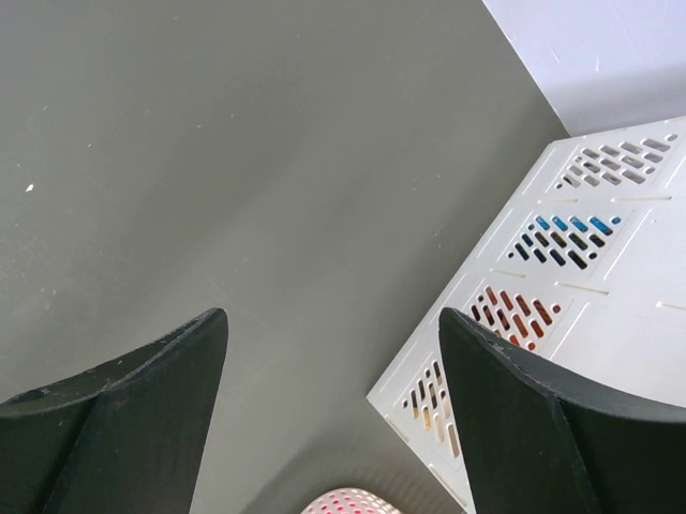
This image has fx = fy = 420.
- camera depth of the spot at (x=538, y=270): 33.8 cm
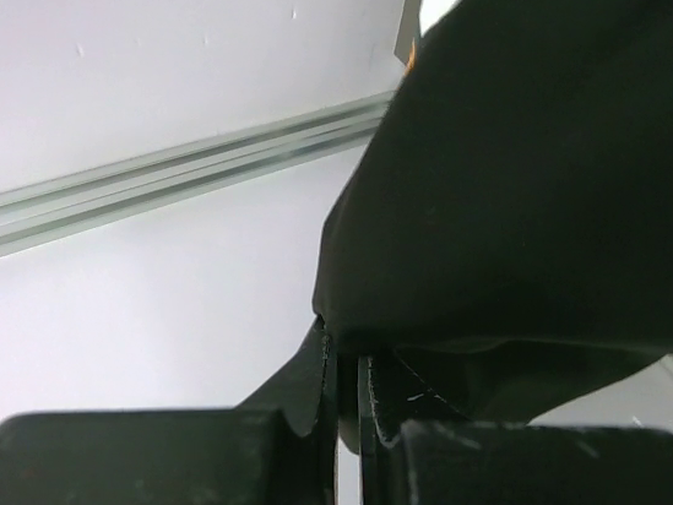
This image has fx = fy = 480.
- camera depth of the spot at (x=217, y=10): 32.4 cm
